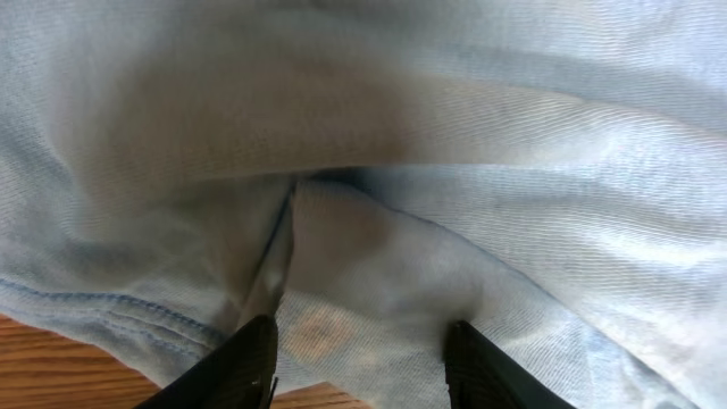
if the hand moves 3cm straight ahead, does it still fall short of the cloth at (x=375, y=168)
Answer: no
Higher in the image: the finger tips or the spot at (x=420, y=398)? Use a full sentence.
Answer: The finger tips are higher in the image.
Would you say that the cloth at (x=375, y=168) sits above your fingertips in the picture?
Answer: Yes.
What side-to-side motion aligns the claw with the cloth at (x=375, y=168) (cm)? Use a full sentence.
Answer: Centering the tool tip on the cloth at (x=375, y=168) calls for a sideways translation of 0.4cm to the right.
